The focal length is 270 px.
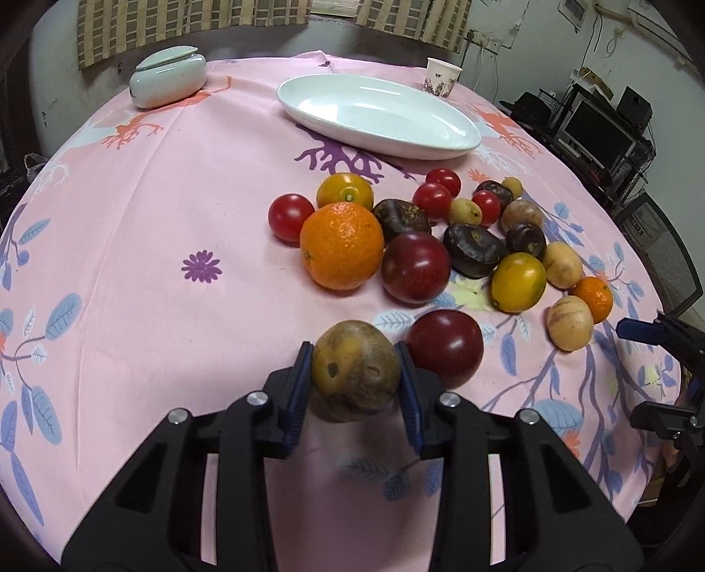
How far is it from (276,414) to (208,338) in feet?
0.22

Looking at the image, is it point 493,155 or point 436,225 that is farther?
point 493,155

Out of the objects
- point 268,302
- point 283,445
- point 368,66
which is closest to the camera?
point 283,445

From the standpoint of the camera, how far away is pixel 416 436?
68 millimetres

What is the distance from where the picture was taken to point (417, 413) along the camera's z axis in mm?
73

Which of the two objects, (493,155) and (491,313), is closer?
(491,313)

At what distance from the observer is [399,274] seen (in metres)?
0.14

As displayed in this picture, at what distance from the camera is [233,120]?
244 millimetres

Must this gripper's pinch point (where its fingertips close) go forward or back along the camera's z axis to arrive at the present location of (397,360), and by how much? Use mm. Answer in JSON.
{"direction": "back", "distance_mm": 32}

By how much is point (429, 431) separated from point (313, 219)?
0.347ft

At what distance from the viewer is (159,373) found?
0.334 ft

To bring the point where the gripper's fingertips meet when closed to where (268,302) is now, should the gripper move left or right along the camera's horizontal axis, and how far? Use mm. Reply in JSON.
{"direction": "left", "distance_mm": 45}

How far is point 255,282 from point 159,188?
5.09 inches

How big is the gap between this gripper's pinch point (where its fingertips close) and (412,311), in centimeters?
4.4

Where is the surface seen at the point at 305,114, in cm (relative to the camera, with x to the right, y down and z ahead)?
(-4.1, -14.6, 20.6)

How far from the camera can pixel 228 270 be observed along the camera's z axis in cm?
14.5

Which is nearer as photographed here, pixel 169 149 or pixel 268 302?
pixel 268 302

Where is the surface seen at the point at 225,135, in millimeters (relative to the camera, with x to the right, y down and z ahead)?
(-128, -145, 225)

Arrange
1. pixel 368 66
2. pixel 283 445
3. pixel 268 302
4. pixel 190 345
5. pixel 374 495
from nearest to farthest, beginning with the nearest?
pixel 283 445
pixel 374 495
pixel 190 345
pixel 268 302
pixel 368 66

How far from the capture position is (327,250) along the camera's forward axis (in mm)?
127

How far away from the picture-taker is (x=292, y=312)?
5.46 inches

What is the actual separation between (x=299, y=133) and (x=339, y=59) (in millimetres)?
461

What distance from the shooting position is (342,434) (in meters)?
0.11

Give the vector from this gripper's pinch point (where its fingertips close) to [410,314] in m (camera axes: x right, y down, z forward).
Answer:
(0.033, -0.014, 0.020)

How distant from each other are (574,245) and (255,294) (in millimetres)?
335

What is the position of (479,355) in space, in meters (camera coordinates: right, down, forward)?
(0.057, 0.034, 0.108)

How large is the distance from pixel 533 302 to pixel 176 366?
21.0cm
